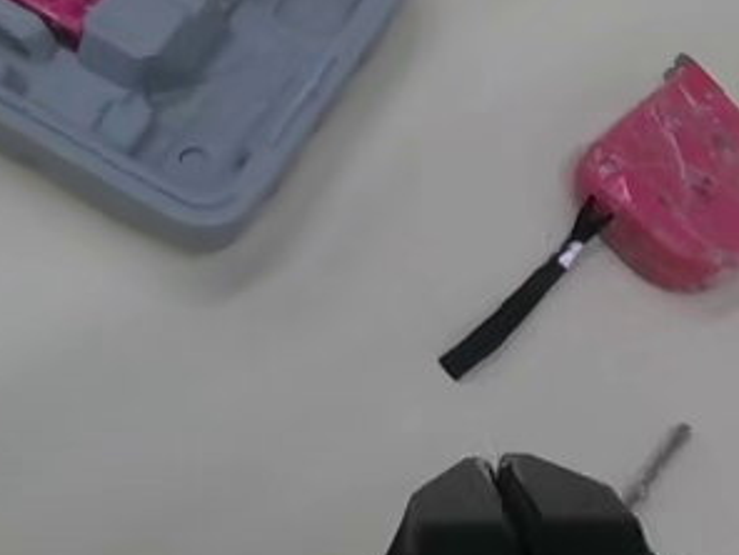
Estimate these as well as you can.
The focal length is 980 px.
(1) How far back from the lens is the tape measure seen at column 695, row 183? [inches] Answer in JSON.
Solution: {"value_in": 11.1}
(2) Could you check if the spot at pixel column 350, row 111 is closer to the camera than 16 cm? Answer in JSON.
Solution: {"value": false}
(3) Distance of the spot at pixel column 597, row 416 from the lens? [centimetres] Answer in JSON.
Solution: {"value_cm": 26.0}
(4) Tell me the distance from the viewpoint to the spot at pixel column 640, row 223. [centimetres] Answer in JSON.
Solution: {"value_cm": 27.1}
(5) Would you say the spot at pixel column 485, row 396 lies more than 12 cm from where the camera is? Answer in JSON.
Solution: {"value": true}
